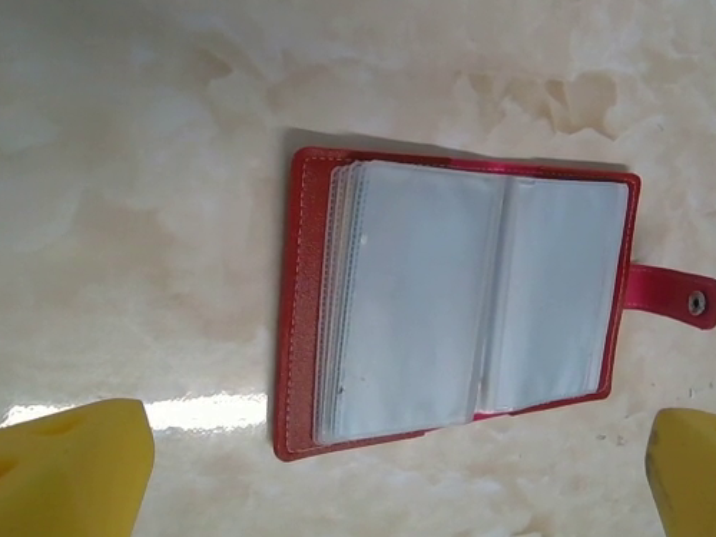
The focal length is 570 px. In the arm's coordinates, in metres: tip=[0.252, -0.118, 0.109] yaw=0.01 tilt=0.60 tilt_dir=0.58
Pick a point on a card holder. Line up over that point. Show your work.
Card holder: at (454, 289)
Going straight down, the gripper lands at: (245, 296)
Gap right in the picture ≈ 0.074 m
Gap up in the picture ≈ -0.006 m
Picture right, in the arm's axes = (cos(yaw), sin(yaw)) = (cos(0.01), sin(0.01)) = (1.000, 0.010)
Picture up, in the arm's axes = (-sin(yaw), cos(yaw)) = (-0.010, 1.000)
Move = gap right × picture right + gap up × picture up = 0.074 × (1.000, 0.010) + (-0.006) × (-0.010, 1.000) = (0.074, -0.005) m
Target = tip + move = (0.252, -0.118) + (0.074, -0.005) = (0.326, -0.123) m
Distance to move = √(0.074² + (-0.005)²) = 0.074 m
Lined up already (within 0.02 m)? 0.074 ≥ 0.02, so no
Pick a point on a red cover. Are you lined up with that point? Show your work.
Red cover: at (683, 297)
Going straight down, the gripper lands at: (245, 296)
Gap right in the picture ≈ 0.175 m
Gap up in the picture ≈ -0.016 m
Picture right, in the arm's axes = (cos(yaw), sin(yaw)) = (cos(0.01), sin(0.01)) = (1.000, 0.010)
Picture up, in the arm's axes = (-sin(yaw), cos(yaw)) = (-0.010, 1.000)
Move = gap right × picture right + gap up × picture up = 0.175 × (1.000, 0.010) + (-0.016) × (-0.010, 1.000) = (0.175, -0.014) m
Target = tip + move = (0.252, -0.118) + (0.175, -0.014) = (0.427, -0.132) m
Distance to move = √(0.175² + (-0.014)²) = 0.176 m
Lined up (within 0.02 m)? 0.176 ≥ 0.02, so no
